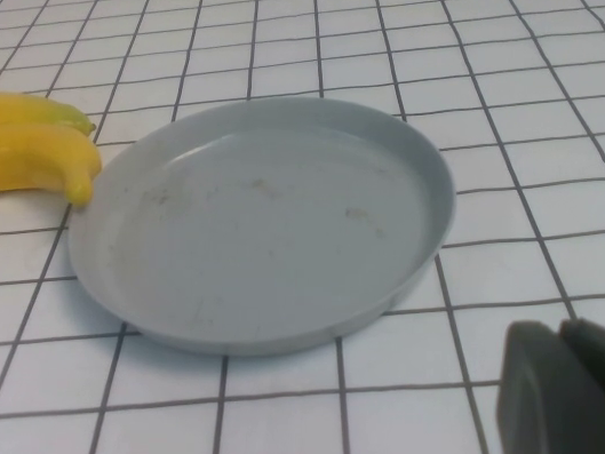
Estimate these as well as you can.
Q1. Estimate the distance that separates the surface at [516, 141] and the surface at [576, 68].
A1. Around 0.091 m, point to point.

Q2. Estimate the distance that separates the grey plate at [262, 221] and the surface at [533, 348].
A2. Around 0.270 m, point to point.

Q3. Estimate the distance that separates the surface at [120, 293] and the surface at [337, 316].
A3. Around 0.105 m, point to point.

Q4. Estimate the distance that separates the surface at [110, 312] and the surface at [575, 387].
A4. Around 0.243 m, point to point.

Q5. Which is the more distant of the surface at [110, 312] and the grey plate at [262, 221]?
A5. The grey plate at [262, 221] is the farther one.

Q6. i need the depth for the surface at [576, 68]
A6. Somewhere near 0.447 m.

Q7. Which is at less depth: the surface at [516, 141] or the surface at [533, 348]?
A7. That's the surface at [533, 348].

